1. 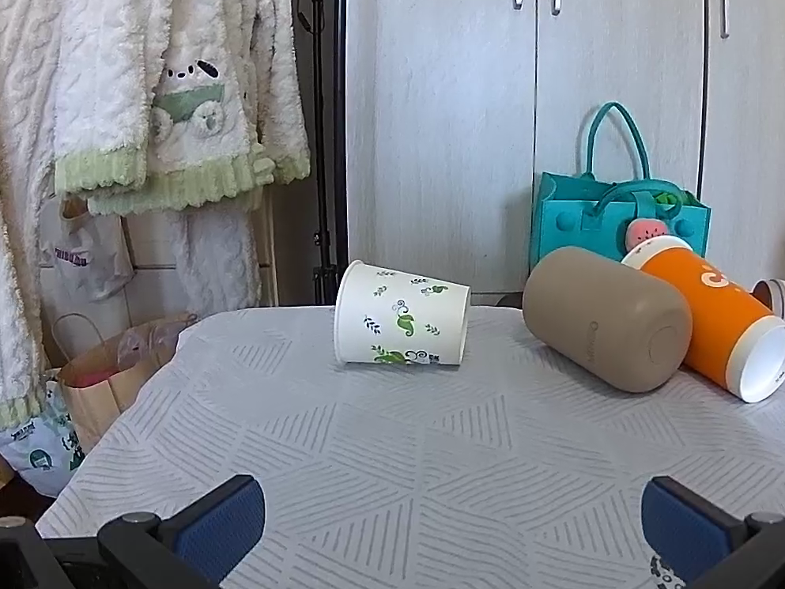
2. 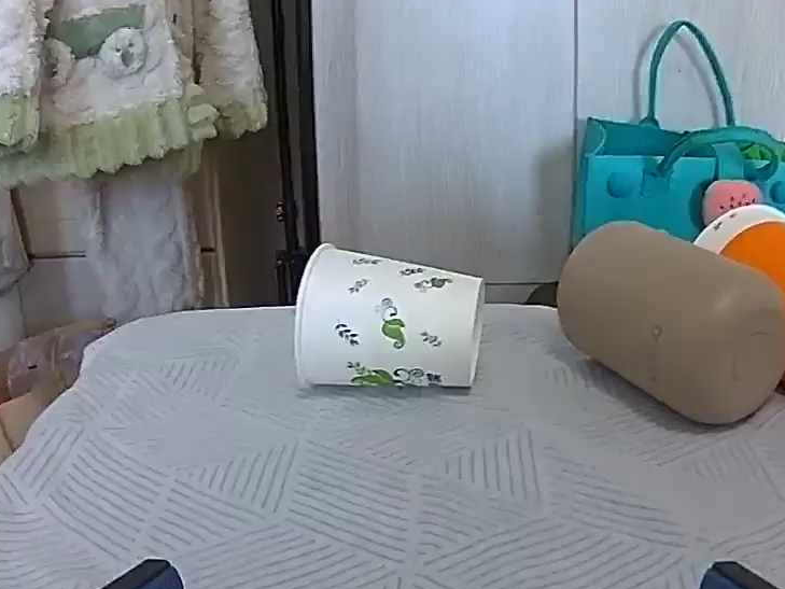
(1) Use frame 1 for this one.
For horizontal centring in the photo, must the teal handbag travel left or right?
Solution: left
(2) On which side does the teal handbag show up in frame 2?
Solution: right
